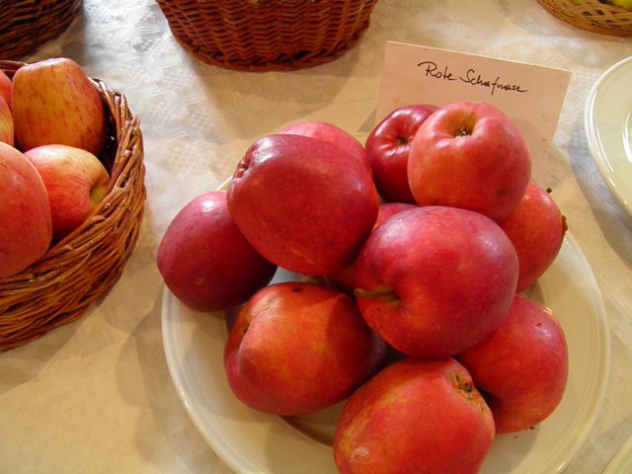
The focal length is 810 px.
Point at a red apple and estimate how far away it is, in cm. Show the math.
Position in the image: (299, 350)
Opposite edges: (226, 363), (378, 338)
Apparent size = sqrt((378 - 226)^2 + (363 - 338)^2) = 154 px
Real size: about 7.0 cm
Distance from the camera = focal length * real size / apparent size = 810 * 7.0 / 154 = 36.8 cm
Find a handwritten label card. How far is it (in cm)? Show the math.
Position in the image: (476, 85)
Opposite edges: (385, 65), (561, 109)
Apparent size = sqrt((561 - 385)^2 + (109 - 65)^2) = 181 px
Real size: about 10.8 cm
Distance from the camera = focal length * real size / apparent size = 810 * 10.8 / 181 = 48.3 cm
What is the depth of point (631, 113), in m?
0.530
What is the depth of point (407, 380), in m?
0.350
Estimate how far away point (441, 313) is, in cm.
33.9
